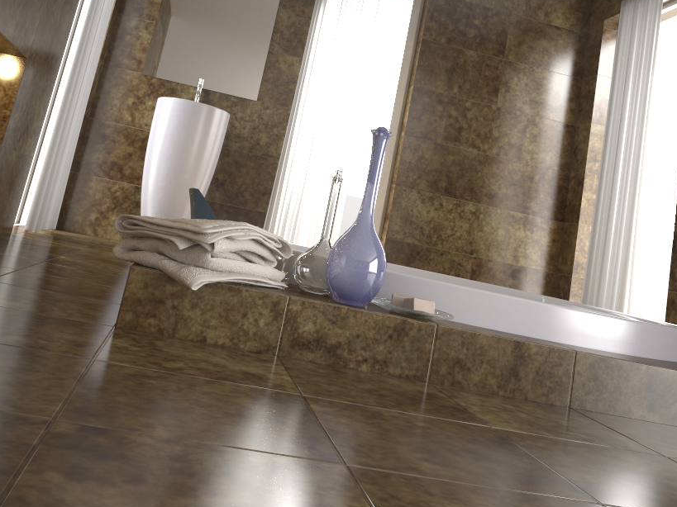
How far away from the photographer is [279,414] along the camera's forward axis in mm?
1088

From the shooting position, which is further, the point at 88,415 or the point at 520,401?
the point at 520,401

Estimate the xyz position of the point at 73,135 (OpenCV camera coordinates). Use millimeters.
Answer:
(-1459, -641, 3880)

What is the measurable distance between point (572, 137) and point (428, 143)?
43.5 inches

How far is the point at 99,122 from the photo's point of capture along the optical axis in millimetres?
4504

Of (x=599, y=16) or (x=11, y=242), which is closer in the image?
(x=11, y=242)

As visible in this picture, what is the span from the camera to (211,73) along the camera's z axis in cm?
462

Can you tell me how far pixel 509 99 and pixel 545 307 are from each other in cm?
354

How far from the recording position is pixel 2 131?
2.73 meters

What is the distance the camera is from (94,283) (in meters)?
2.14

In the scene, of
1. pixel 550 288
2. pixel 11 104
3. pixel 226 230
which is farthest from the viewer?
pixel 550 288

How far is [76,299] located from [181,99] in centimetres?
264

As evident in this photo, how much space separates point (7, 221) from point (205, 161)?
4.40 feet

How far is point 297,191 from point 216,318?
324 centimetres

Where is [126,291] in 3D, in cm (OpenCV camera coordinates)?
(-43, 7, 150)

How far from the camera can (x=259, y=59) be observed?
4.68m

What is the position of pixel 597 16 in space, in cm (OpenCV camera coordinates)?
(193, -173, 507)

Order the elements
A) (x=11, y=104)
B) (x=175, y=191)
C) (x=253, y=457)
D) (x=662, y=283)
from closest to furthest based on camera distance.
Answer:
(x=253, y=457), (x=11, y=104), (x=175, y=191), (x=662, y=283)

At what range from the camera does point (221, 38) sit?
182 inches

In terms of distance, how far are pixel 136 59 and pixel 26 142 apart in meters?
1.62

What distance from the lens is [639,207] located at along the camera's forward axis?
14.1ft

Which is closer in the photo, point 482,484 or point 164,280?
point 482,484

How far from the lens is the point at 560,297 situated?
5.11m
